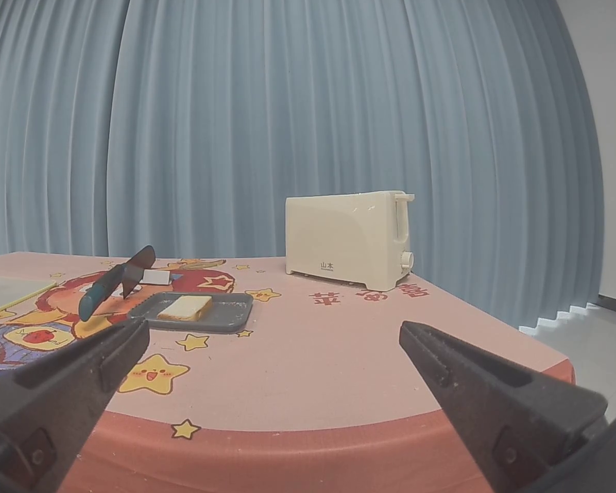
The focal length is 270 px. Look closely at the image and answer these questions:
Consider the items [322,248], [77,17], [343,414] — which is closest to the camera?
[343,414]

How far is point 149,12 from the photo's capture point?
94.9 cm

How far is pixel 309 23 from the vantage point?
105.8 centimetres

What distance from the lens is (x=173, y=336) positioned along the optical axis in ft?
0.948

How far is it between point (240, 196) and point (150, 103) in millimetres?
655

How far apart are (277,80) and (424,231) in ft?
3.407

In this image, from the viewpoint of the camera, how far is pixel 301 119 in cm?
114.9

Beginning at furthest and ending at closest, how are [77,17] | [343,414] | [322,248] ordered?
1. [77,17]
2. [322,248]
3. [343,414]

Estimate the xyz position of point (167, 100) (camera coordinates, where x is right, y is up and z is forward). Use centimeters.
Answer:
(-69.0, 70.5, 107.6)

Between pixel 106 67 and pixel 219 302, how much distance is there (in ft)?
4.804

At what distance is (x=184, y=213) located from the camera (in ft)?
3.823

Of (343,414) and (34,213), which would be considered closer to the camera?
(343,414)

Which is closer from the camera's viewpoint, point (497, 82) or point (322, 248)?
point (322, 248)

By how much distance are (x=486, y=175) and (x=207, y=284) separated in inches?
58.18

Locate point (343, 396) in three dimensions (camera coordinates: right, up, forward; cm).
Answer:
(3.0, -12.1, 20.8)

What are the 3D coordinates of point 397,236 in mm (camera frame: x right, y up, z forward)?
(151, 14, 448)

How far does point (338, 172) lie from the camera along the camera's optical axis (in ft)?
4.021

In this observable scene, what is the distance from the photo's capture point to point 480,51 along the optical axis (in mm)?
1170

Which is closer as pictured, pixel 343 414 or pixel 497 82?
pixel 343 414

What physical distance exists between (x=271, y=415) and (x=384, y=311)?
8.82 inches

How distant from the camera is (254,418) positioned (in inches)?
7.17

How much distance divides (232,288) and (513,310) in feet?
5.696

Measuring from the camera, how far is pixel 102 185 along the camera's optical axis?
1.084 metres
